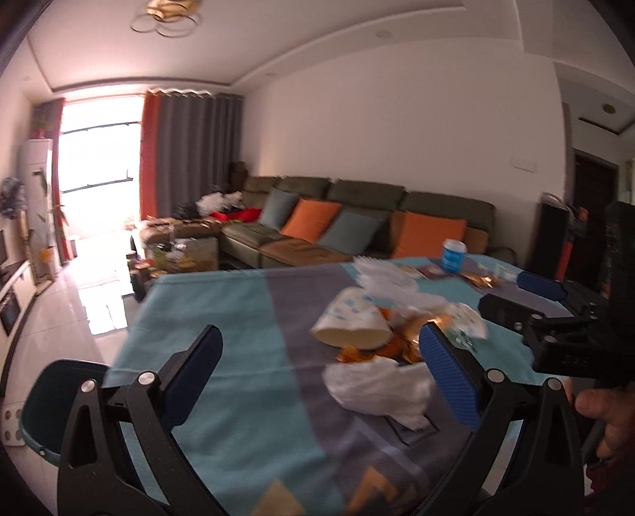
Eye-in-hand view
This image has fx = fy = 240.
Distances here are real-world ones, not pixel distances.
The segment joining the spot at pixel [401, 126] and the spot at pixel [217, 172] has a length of two hundred eighty-five centimetres.
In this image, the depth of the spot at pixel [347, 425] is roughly seventeen centimetres.
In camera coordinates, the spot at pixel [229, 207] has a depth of two hundred eighty-one centimetres.
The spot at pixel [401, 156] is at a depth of one hundred eighty-one centimetres.
